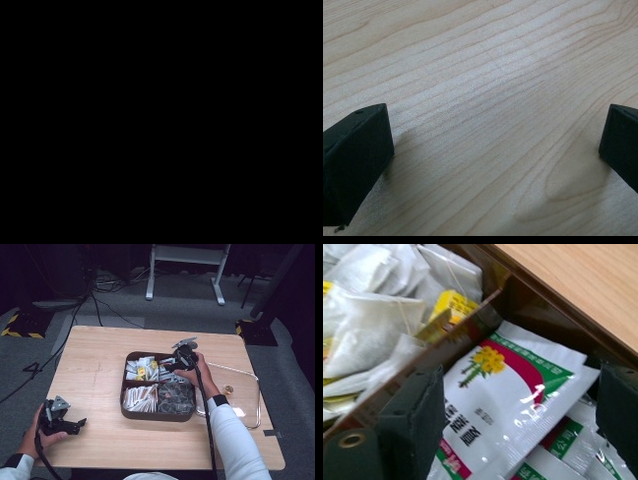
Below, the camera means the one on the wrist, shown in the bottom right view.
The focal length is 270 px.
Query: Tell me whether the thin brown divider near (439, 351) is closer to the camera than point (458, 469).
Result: no
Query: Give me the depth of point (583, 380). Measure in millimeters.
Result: 106
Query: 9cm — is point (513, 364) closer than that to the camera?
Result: no
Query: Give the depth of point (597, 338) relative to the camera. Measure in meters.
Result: 0.111
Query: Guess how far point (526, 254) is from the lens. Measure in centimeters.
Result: 20.7
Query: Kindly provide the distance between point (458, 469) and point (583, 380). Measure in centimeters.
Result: 6.0
